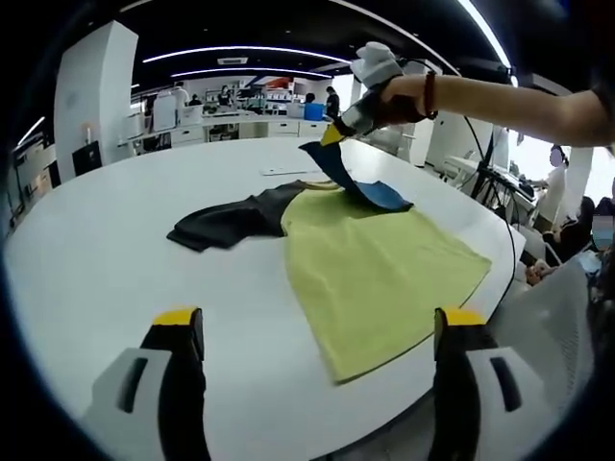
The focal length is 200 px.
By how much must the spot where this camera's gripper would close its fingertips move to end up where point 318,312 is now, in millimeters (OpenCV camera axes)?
(5, 42, 83)

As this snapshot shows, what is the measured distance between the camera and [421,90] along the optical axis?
0.20 metres

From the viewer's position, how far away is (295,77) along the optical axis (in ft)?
18.38

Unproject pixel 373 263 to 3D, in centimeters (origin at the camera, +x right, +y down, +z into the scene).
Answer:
(8.1, 5.2, 28.0)

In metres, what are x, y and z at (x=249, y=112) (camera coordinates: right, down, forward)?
(-1.654, -2.827, 4.253)

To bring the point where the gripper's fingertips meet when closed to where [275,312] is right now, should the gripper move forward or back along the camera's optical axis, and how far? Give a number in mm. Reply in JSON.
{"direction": "forward", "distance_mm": 77}

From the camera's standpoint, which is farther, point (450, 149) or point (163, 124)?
point (450, 149)

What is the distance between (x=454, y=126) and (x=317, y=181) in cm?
498.1

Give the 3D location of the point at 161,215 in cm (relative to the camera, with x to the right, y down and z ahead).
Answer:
(-31.0, -2.4, 32.2)

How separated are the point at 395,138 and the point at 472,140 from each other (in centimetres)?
254.9

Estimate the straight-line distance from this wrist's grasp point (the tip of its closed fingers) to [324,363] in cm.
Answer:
8.4

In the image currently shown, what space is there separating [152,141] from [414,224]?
4036 millimetres

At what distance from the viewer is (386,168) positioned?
0.75 meters

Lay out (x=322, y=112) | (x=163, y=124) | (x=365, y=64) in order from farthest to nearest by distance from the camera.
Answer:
1. (x=322, y=112)
2. (x=163, y=124)
3. (x=365, y=64)

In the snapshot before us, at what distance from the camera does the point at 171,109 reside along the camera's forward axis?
1450 millimetres

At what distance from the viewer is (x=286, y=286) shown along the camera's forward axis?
0.23 metres

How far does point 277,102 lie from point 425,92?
239.28 inches

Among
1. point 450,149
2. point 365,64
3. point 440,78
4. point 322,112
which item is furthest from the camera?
point 450,149

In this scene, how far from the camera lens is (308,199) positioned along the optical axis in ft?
1.38

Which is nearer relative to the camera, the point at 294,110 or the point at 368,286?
the point at 368,286

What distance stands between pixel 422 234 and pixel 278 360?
0.33 metres

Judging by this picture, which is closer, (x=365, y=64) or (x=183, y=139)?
(x=365, y=64)

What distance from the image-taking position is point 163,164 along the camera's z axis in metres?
0.59

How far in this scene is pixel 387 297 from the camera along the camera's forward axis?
23.2 cm

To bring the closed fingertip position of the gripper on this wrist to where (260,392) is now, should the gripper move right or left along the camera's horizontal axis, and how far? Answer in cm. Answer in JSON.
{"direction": "left", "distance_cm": 4.5}

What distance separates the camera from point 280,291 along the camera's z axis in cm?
22.6

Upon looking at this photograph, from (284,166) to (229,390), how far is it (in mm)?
592
